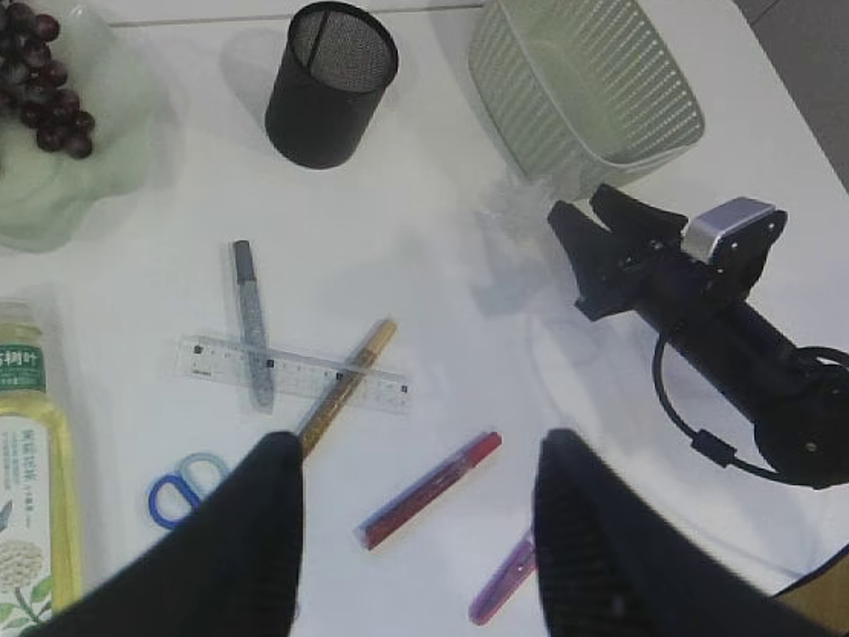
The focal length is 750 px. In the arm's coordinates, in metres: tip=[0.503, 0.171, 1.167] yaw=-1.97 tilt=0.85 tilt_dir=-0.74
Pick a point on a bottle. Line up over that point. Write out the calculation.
Bottle: at (14, 532)
Where the gripper would land: (176, 582)
Offset right in the picture ≈ -0.089 m
Offset up in the picture ≈ 0.020 m
Picture right, in the arm's axes = (cos(yaw), sin(yaw)) = (cos(-1.97), sin(-1.97)) = (-0.389, -0.921)
Picture up, in the arm's axes = (-sin(yaw), cos(yaw)) = (0.921, -0.389)
Move = offset right × picture right + offset up × picture up = -0.089 × (-0.389, -0.921) + 0.020 × (0.921, -0.389) = (0.053, 0.074) m
New position = tip + move = (0.503, 0.171) + (0.053, 0.074) = (0.556, 0.245) m
Length of the move = √(0.053² + 0.074²) = 0.091 m
Already lined up (within 0.02 m)? 0.091 ≥ 0.02, so no
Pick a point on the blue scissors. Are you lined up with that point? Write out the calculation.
Blue scissors: at (184, 481)
Where the gripper would land: (176, 582)
Offset right in the picture ≈ -0.003 m
Offset up in the picture ≈ 0.059 m
Picture right, in the arm's axes = (cos(yaw), sin(yaw)) = (cos(-1.97), sin(-1.97)) = (-0.389, -0.921)
Picture up, in the arm's axes = (-sin(yaw), cos(yaw)) = (0.921, -0.389)
Move = offset right × picture right + offset up × picture up = -0.003 × (-0.389, -0.921) + 0.059 × (0.921, -0.389) = (0.056, -0.020) m
New position = tip + move = (0.503, 0.171) + (0.056, -0.020) = (0.559, 0.151) m
Length of the move = √(0.056² + (-0.020)²) = 0.059 m
Lined up (within 0.02 m)? 0.059 ≥ 0.02, so no
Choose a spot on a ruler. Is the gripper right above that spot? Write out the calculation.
Ruler: at (208, 359)
Where the gripper would land: (176, 582)
Offset right in the picture ≈ 0.002 m
Offset up in the picture ≈ 0.140 m
Picture right, in the arm's axes = (cos(yaw), sin(yaw)) = (cos(-1.97), sin(-1.97)) = (-0.389, -0.921)
Picture up, in the arm's axes = (-sin(yaw), cos(yaw)) = (0.921, -0.389)
Move = offset right × picture right + offset up × picture up = 0.002 × (-0.389, -0.921) + 0.140 × (0.921, -0.389) = (0.128, -0.056) m
New position = tip + move = (0.503, 0.171) + (0.128, -0.056) = (0.631, 0.115) m
Length of the move = √(0.128² + (-0.056)²) = 0.140 m
Lined up (within 0.02 m)? 0.140 ≥ 0.02, so no
